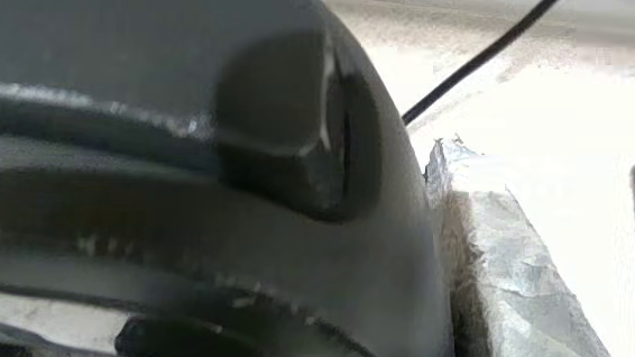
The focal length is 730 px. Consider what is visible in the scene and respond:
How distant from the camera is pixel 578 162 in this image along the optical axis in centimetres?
49.1

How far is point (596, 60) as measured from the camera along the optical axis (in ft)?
1.652

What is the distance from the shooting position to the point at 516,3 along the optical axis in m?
0.476

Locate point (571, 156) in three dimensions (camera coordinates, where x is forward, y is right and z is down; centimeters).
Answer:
(49.4, 17.0, -1.4)

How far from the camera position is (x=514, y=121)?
50.7 cm

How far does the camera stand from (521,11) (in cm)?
48.1

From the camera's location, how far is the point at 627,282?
0.445 m

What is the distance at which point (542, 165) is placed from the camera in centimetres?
48.8

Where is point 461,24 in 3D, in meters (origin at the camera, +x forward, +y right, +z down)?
(0.495, 0.096, -0.103)

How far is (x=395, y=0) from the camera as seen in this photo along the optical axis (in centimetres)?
48.4

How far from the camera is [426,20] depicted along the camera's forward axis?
0.495m
